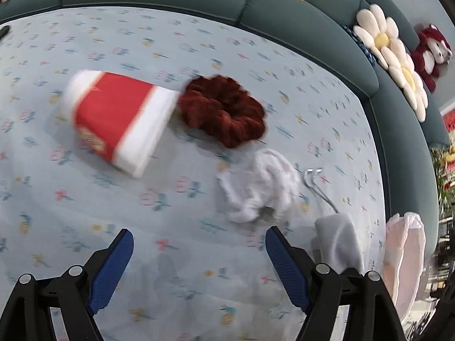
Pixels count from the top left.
open gripper how much for the dark red scrunchie? approximately 3.4 inches
